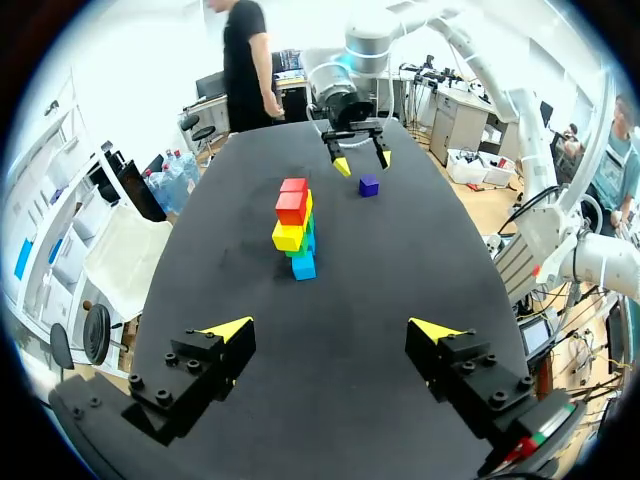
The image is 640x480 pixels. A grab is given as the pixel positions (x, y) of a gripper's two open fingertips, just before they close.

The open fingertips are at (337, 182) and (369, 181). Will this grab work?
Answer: No

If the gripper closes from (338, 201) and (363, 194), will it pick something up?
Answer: No

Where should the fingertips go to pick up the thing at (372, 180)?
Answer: [[356, 191], [379, 186]]

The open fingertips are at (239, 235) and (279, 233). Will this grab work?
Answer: No

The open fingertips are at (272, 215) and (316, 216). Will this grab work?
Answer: Yes

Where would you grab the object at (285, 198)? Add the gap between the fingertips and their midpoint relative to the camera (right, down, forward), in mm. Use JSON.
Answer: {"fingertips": [[274, 217], [313, 214]], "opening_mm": 53, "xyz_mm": [-48, -38, 275]}

